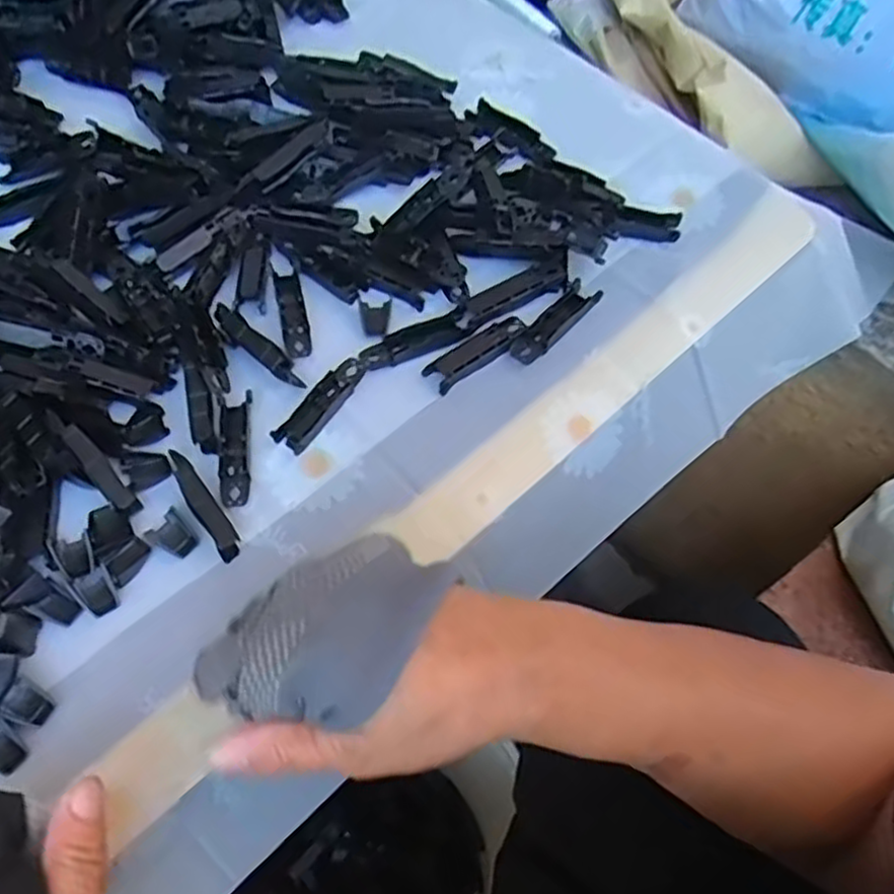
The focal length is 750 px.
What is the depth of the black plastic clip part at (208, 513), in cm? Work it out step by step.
Opposite edges: (168, 450), (238, 556)
Actual size ~ 6.2 cm
Size in pixels = sqrt((238 - 168)**2 + (556 - 450)**2) = 127 px
Distance = focal length * actual size / size in pixels = 750 * 6.2 / 127 = 36.6 cm
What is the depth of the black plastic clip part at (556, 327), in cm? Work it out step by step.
Opposite edges: (523, 364), (600, 289)
Actual size ~ 6.0 cm
Size in pixels = sqrt((600 - 523)**2 + (364 - 289)**2) = 107 px
Distance = focal length * actual size / size in pixels = 750 * 6.0 / 107 = 42.1 cm
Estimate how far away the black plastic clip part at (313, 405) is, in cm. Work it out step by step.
Opposite edges: (361, 361), (285, 445)
Actual size ~ 6.1 cm
Size in pixels = sqrt((361 - 285)**2 + (445 - 361)**2) = 113 px
Distance = focal length * actual size / size in pixels = 750 * 6.1 / 113 = 40.5 cm
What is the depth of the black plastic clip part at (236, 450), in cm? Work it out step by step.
Opposite edges: (234, 405), (235, 508)
Actual size ~ 5.2 cm
Size in pixels = sqrt((235 - 234)**2 + (508 - 405)**2) = 103 px
Distance = focal length * actual size / size in pixels = 750 * 5.2 / 103 = 37.9 cm
